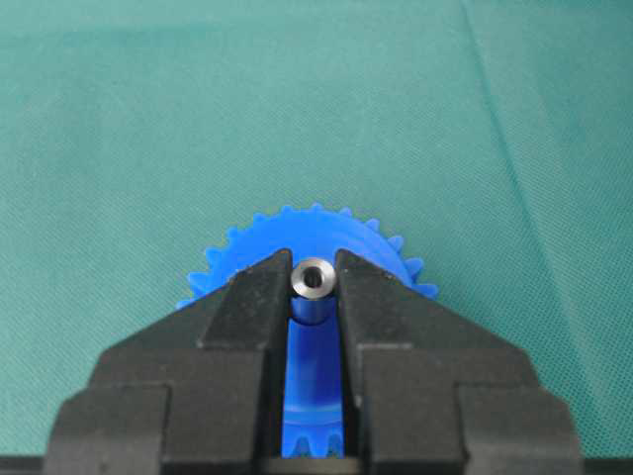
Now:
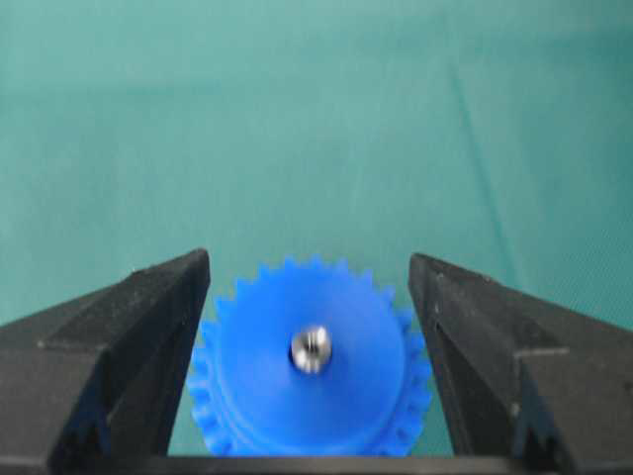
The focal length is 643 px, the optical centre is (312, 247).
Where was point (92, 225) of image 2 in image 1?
[76, 171]
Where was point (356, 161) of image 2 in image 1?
[359, 107]
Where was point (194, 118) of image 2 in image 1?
[186, 60]
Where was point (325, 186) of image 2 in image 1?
[326, 133]
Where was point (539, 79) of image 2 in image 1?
[555, 23]
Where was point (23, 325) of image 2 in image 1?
on the gripper
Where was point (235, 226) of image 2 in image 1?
[230, 174]
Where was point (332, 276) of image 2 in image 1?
[334, 221]
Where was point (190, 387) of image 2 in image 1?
hidden
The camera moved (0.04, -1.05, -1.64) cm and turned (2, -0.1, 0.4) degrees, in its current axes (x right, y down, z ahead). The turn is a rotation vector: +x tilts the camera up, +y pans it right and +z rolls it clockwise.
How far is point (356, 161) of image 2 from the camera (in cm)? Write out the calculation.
Same point in image 1: (359, 107)
Lens distortion: small
Without the rotation = (359, 107) rotated by (-2, 0.1, -0.4) degrees = (359, 130)
Parallax in y = 130 − 161 = -31 px
Pixels from centre = 130 − 247 = -117 px
Depth = (focal length × move down − pixels from centre × move ahead) / parallax = (643 × (-1.05) − (-117) × (-1.64)) / (-31) = (-675.15 − 191.88) / (-31) = -867.03 / (-31) = 28.0 cm
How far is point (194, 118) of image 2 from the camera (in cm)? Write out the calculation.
Same point in image 1: (186, 60)
Lens distortion: small
Without the rotation = (186, 60) rotated by (-2, 0.1, -0.4) degrees = (187, 85)
Parallax in y = 85 − 118 = -33 px
Pixels from centre = 85 − 247 = -162 px
Depth = (focal length × move down − pixels from centre × move ahead) / parallax = (643 × (-1.05) − (-162) × (-1.64)) / (-33) = (-675.15 − 265.68) / (-33) = -940.83 / (-33) = 28.5 cm
